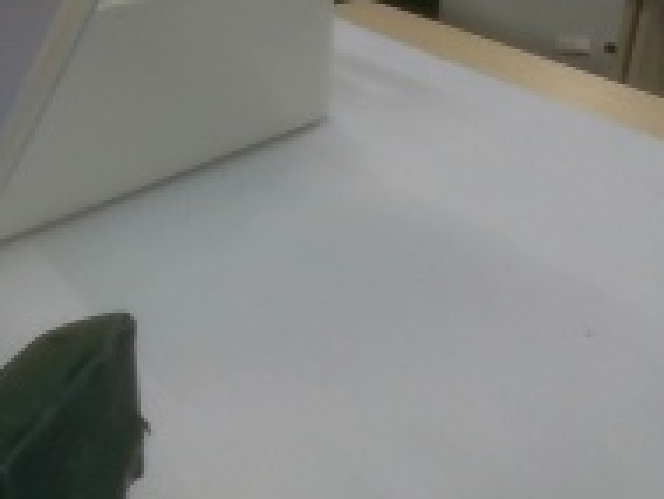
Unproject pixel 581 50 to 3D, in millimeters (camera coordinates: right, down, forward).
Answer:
(664, -525, 2054)

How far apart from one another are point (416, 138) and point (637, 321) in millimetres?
175

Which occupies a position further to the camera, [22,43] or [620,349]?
[620,349]

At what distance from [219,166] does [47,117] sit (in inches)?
3.69

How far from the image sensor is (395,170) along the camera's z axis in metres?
0.401

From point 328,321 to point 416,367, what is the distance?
4.2 centimetres

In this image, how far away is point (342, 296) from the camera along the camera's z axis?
0.317 meters

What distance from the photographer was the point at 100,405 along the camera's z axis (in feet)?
0.270

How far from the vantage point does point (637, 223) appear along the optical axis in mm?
355

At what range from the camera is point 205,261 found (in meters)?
0.339

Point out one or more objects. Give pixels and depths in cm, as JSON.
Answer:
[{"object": "bare white cover", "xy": [398, 412], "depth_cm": 26.3}, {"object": "white bin", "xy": [187, 43], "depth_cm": 36.6}]

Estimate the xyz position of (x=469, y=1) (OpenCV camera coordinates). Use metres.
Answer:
(0.385, -0.689, 2.179)

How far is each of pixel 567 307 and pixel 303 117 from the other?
0.192 metres

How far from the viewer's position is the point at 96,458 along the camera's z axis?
3.21 inches

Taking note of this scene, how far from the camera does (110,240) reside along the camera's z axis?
1.162 feet

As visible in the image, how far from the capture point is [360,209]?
0.370 meters

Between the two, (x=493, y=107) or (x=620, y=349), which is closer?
(x=620, y=349)

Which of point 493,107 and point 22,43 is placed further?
point 493,107
